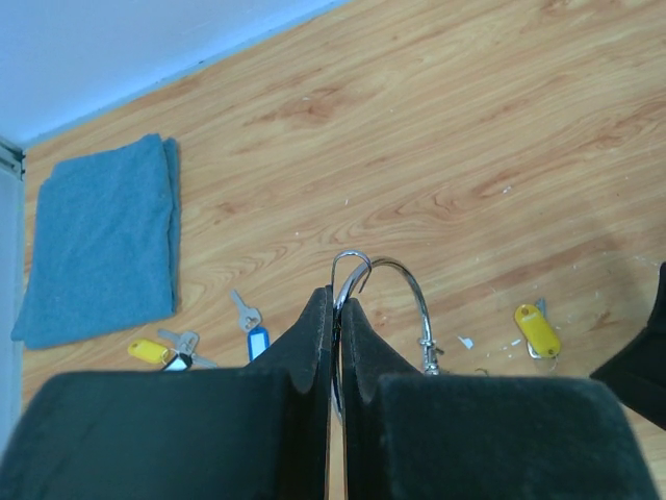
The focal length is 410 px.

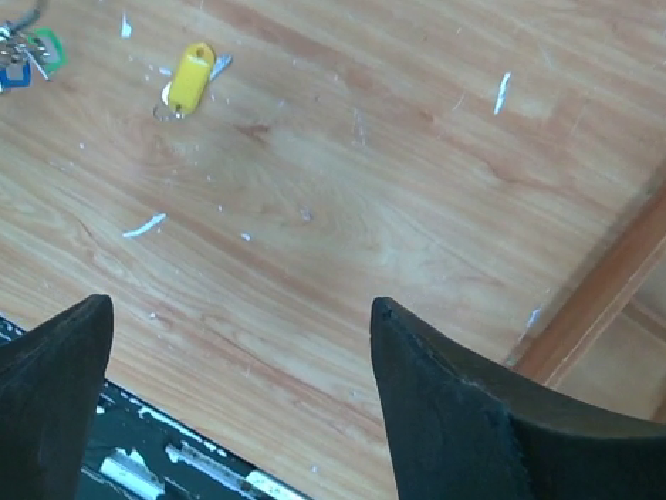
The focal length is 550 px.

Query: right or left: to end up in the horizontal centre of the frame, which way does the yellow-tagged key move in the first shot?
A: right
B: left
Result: B: left
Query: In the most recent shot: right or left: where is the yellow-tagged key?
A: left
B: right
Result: A: left
